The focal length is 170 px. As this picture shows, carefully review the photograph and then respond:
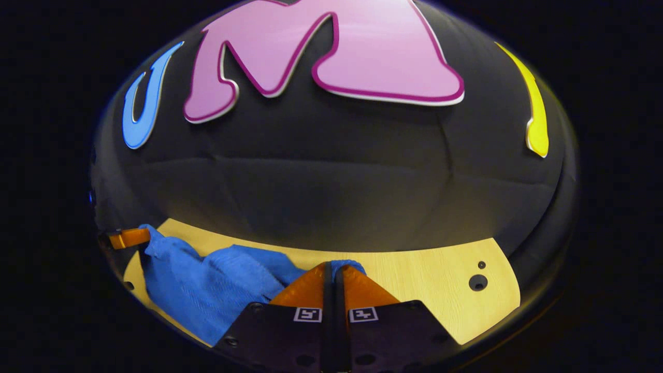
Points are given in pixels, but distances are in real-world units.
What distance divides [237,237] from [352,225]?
0.303m

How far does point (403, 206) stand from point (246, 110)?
300 mm

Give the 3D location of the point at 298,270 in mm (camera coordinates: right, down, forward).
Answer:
(-67, 173, 282)

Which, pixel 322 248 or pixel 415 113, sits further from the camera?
pixel 322 248

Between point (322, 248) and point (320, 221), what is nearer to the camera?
point (320, 221)

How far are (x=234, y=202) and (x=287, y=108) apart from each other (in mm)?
228

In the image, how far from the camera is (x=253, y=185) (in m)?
0.259

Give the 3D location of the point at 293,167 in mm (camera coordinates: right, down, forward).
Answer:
(-57, -39, 233)

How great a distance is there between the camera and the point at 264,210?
29.3cm

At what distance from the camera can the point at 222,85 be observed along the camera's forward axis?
0.144m

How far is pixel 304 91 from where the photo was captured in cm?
16.4

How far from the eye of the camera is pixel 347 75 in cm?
14.5

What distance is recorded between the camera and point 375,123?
18.5 centimetres

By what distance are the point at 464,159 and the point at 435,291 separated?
0.922 feet

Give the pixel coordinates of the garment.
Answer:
(207,292)

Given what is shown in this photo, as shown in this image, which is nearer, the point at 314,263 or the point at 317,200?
the point at 317,200

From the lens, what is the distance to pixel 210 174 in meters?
0.248

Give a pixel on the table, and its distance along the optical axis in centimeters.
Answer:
(424,280), 25.2 centimeters

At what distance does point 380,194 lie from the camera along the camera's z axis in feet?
0.838
